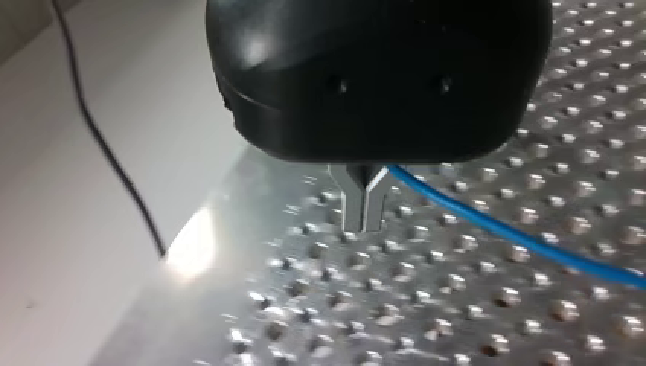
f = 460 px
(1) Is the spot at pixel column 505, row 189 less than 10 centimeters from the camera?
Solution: no
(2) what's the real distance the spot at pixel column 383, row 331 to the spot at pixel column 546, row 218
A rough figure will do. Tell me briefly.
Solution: They're about 8 centimeters apart.
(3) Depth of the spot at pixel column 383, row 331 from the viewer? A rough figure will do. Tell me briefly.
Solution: Close to 18 centimeters.
